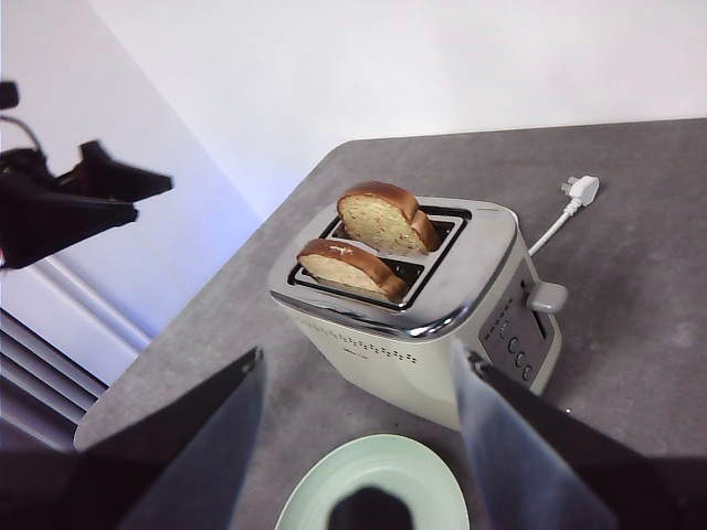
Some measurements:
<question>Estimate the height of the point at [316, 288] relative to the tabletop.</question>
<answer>About 0.179 m</answer>
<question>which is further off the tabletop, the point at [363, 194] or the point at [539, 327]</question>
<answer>The point at [363, 194]</answer>
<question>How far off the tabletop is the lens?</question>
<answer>About 0.445 m</answer>
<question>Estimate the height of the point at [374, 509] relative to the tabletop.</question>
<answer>About 0.000 m</answer>
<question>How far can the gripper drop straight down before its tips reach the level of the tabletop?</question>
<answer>About 0.351 m</answer>
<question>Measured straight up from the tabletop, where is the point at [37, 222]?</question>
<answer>About 0.378 m</answer>
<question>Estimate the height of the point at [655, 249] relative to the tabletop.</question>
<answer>About 0.000 m</answer>
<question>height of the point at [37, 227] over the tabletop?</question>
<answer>About 0.376 m</answer>
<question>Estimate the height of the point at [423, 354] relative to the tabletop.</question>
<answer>About 0.155 m</answer>
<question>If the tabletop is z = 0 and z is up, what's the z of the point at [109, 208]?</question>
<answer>About 0.358 m</answer>
